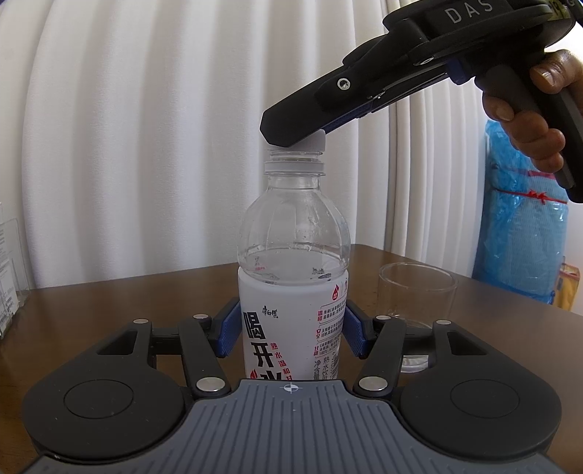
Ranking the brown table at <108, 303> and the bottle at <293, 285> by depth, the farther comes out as the brown table.
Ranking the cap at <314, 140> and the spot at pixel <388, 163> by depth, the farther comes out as the spot at pixel <388, 163>.
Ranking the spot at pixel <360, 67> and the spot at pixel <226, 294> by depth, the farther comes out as the spot at pixel <226, 294>.
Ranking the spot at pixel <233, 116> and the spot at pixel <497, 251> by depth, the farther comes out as the spot at pixel <497, 251>.
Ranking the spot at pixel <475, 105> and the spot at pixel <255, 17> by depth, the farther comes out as the spot at pixel <475, 105>.
